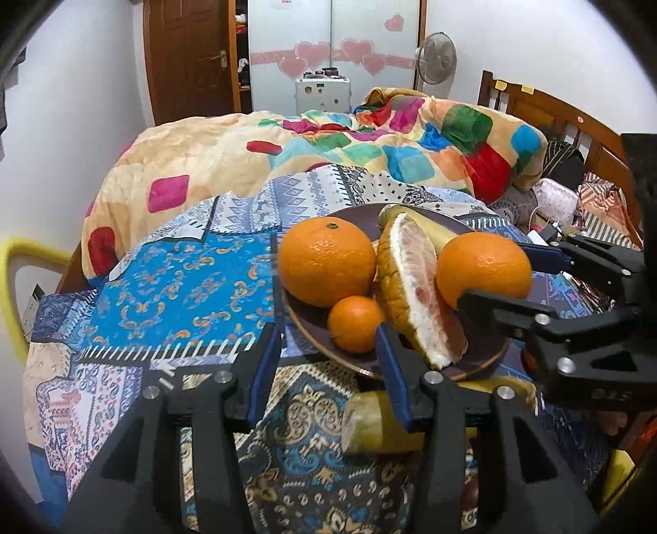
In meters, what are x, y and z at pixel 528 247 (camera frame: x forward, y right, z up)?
(0.133, 0.135, 0.012)

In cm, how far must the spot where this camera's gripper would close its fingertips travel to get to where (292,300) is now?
4.8

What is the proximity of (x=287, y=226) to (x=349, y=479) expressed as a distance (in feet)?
1.08

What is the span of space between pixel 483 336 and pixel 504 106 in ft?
5.37

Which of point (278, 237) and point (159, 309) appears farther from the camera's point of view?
point (278, 237)

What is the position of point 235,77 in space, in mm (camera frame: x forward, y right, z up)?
(1363, -684, 1359)

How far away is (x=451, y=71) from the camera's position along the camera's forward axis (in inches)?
49.40

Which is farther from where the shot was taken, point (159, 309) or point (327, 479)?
point (159, 309)

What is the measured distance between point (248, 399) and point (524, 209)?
0.82 metres

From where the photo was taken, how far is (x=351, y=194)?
0.37 m

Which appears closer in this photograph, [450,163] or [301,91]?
[450,163]

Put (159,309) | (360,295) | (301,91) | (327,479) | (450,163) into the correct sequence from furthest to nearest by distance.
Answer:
1. (301,91)
2. (450,163)
3. (159,309)
4. (360,295)
5. (327,479)

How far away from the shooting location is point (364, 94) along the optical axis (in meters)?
1.69

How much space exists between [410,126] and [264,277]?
76.1 centimetres

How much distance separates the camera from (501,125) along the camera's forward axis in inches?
18.31

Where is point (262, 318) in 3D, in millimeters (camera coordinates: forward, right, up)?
(183, -50, -40)

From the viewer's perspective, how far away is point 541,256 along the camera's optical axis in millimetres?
125

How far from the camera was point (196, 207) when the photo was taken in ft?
1.21

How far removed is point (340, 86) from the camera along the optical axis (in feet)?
4.37

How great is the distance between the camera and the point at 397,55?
149.3cm

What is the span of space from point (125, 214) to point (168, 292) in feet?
1.26

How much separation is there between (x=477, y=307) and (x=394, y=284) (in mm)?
50

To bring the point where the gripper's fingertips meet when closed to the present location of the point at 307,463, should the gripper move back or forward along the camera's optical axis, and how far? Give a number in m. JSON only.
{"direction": "back", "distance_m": 0.022}

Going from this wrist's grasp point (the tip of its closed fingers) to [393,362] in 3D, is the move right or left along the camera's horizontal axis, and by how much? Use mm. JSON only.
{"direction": "right", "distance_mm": 24}

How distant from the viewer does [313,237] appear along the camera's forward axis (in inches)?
6.04

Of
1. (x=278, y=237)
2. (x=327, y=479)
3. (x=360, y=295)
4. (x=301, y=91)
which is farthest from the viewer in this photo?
(x=301, y=91)

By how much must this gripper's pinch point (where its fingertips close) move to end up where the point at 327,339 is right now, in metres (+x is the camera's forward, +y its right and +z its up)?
(0.020, -0.001, -0.011)
